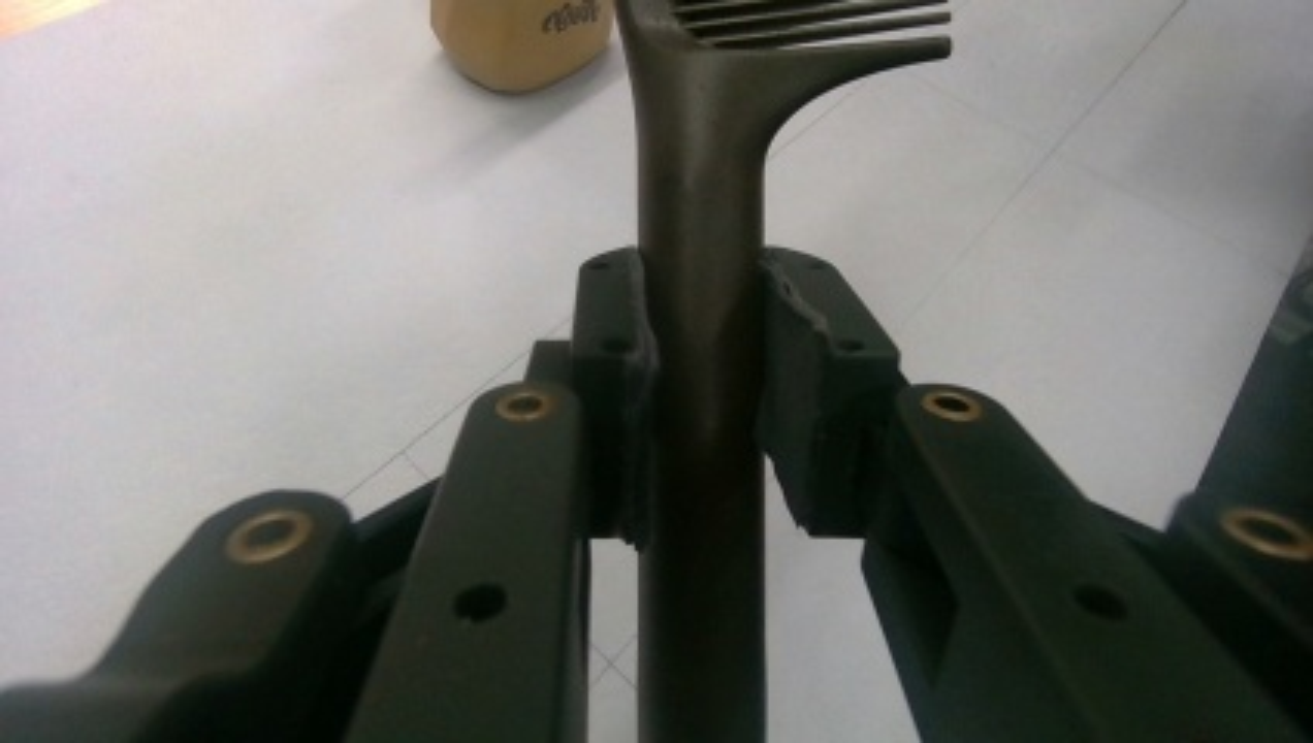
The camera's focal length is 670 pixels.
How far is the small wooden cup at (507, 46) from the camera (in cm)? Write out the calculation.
True size: about 7.3 cm
Edge pixels: (444, 46), (605, 46)
Size in the image = 605 - 444 = 161 px
Distance = focal length * true size / size in the image = 670 * 7.3 / 161 = 30.4 cm
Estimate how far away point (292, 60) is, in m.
0.31
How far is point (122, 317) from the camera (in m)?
0.23
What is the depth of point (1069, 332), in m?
0.26
